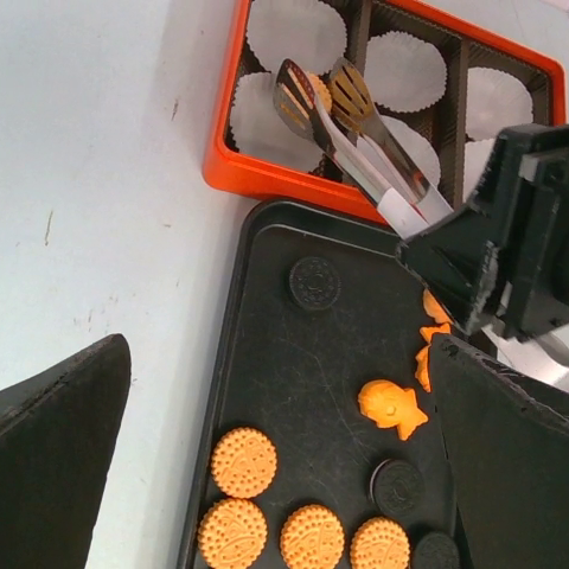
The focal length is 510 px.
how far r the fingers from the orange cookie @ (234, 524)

Around 25.1 cm

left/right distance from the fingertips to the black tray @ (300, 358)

1.6 cm right

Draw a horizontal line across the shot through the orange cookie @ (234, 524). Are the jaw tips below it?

No

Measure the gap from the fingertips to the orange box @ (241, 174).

Around 25.3 cm

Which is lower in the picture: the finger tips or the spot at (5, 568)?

The spot at (5, 568)

